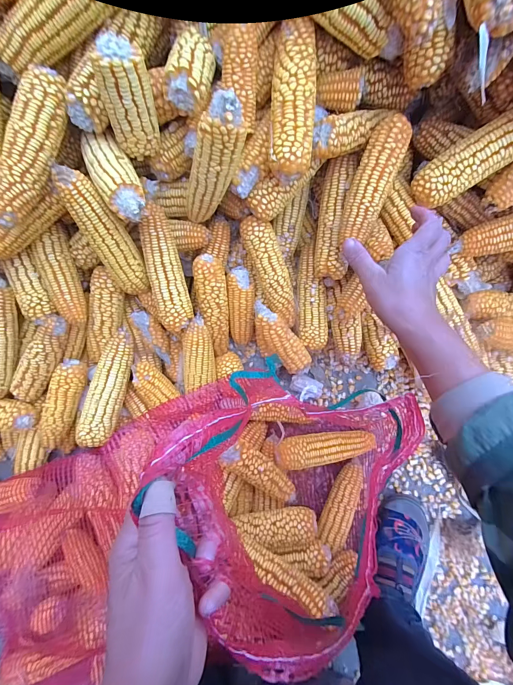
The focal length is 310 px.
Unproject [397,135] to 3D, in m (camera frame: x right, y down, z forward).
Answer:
(0.161, -0.235, 0.355)

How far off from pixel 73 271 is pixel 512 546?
548mm

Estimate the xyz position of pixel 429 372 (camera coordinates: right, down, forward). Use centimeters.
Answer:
(15.5, 2.7, 28.0)

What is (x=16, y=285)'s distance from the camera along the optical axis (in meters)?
0.426

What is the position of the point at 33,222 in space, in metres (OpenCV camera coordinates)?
(-0.268, -0.144, 0.375)

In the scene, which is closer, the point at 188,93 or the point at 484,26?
the point at 484,26

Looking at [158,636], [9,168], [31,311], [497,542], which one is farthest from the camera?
[31,311]

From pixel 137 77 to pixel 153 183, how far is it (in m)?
0.119

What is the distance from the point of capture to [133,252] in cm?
41.4

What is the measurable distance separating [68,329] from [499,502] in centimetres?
53.4

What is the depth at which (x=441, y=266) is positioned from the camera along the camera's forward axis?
0.336m

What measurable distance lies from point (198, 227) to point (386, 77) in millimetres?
287

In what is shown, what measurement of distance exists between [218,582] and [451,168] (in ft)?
1.477

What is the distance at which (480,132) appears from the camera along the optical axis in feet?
1.103

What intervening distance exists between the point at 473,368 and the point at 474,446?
63mm

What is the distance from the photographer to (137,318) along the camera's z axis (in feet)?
1.583

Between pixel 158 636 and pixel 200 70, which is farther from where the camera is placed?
pixel 200 70

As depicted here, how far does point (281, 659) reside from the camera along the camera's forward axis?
0.694ft

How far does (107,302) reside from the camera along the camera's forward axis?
46.6cm

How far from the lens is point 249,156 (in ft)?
1.226

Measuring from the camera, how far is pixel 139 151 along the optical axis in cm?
35.7

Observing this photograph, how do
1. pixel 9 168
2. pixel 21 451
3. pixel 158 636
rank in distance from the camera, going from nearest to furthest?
pixel 158 636 → pixel 9 168 → pixel 21 451
